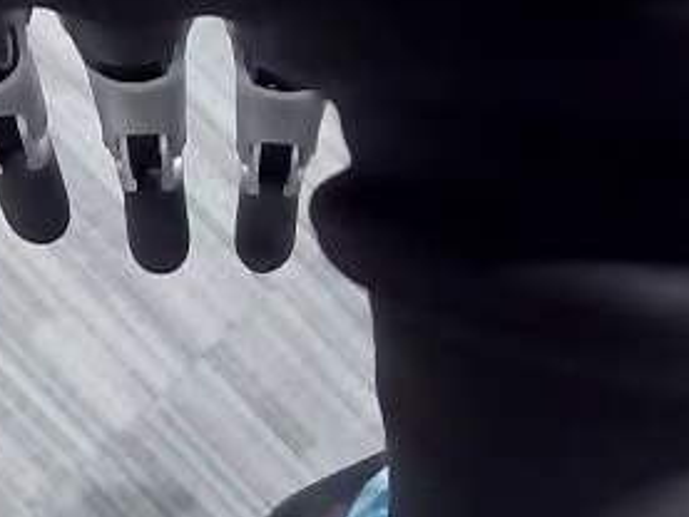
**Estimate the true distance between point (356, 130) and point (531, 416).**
3.0 centimetres

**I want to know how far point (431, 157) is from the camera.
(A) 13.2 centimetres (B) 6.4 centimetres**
(B)

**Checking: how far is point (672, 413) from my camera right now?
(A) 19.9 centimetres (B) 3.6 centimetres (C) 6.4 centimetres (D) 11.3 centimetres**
(C)

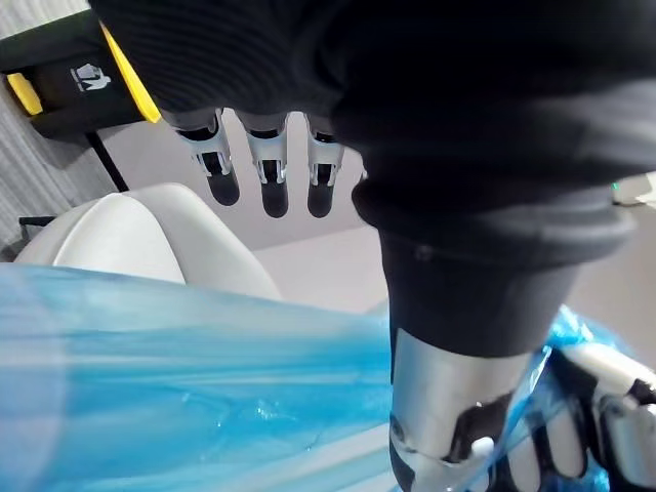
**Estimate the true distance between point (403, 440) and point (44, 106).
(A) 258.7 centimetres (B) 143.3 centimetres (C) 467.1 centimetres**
(B)

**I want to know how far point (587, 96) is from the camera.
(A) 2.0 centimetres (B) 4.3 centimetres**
(B)

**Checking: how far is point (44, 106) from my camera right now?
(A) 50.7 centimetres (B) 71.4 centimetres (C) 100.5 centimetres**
(C)

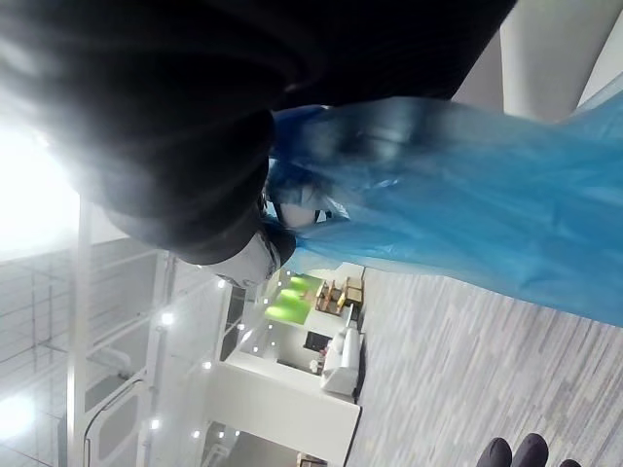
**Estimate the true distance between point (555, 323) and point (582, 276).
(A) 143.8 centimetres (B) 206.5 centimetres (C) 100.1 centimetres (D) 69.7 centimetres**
(A)

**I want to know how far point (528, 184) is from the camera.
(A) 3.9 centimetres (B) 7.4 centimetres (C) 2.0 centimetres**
(B)

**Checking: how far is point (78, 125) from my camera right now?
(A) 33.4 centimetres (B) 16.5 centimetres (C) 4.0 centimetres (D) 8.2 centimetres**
(C)

